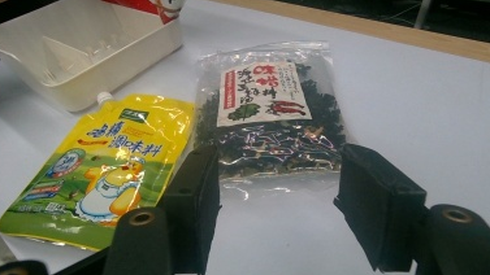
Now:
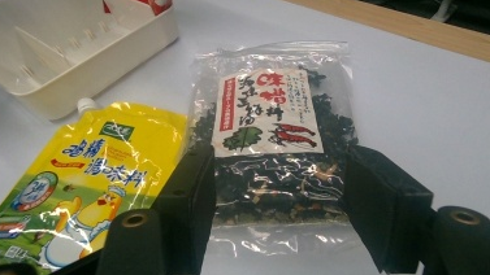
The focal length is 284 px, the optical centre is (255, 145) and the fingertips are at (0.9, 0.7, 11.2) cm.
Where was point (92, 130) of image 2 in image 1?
[112, 116]
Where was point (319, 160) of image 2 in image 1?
[308, 124]
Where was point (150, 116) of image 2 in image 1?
[162, 103]
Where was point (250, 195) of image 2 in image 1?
[252, 152]
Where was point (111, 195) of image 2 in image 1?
[132, 163]
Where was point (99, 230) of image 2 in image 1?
[125, 188]
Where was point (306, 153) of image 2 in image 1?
[297, 119]
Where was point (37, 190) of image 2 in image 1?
[67, 162]
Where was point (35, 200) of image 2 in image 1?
[67, 169]
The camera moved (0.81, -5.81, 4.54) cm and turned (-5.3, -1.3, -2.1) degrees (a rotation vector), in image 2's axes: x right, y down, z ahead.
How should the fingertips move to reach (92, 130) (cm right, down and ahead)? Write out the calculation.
Match in image 1: (112, 116)
Lens distortion: small
With the camera's turn undone = (112, 116) rotated by (5.3, 1.3, 2.1) degrees = (120, 84)
Shift in y = 84 - 130 = -46 px
Pixels from centre = 84 - 145 = -61 px
Depth = (focal length × move down - pixels from centre × move ahead) / shift = (284 × (-5.81) - (-61) × 4.54) / (-46) = (-1650.04 - (-276.94)) / (-46) = -1373.1 / (-46) = 29.8 cm
Right of the camera = (x - centre x) × depth / focal length = (92 - 255) × 29.8 / 284 = -17.1 cm
Down from the camera = (y - centre y) × depth / focal length = (130 - 145) × 29.8 / 284 = -1.6 cm
Offset = (right, down, depth) - fingertips = (-17.1, -1.6, 29.8) - (0.9, 0.7, 11.2) = (-18.0, -2.3, 18.6) cm
If I closed now, would that point be between the fingertips? no
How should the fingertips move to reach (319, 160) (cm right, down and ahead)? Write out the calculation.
Match in image 1: (308, 124)
Lens distortion: small
With the camera's turn undone = (308, 124) rotated by (5.3, 1.3, 2.1) degrees = (317, 99)
Shift in y = 99 - 160 = -61 px
Pixels from centre = 99 - 145 = -46 px
Depth = (focal length × move down - pixels from centre × move ahead) / shift = (284 × (-5.81) - (-46) × 4.54) / (-61) = (-1650.04 - (-208.84)) / (-61) = -1441.2 / (-61) = 23.6 cm
Right of the camera = (x - centre x) × depth / focal length = (319 - 255) × 23.6 / 284 = 5.3 cm
Down from the camera = (y - centre y) × depth / focal length = (160 - 145) × 23.6 / 284 = 1.2 cm
Offset = (right, down, depth) - fingertips = (5.3, 1.2, 23.6) - (0.9, 0.7, 11.2) = (4.4, 0.5, 12.4) cm
If I closed now, would that point be between the fingertips? no
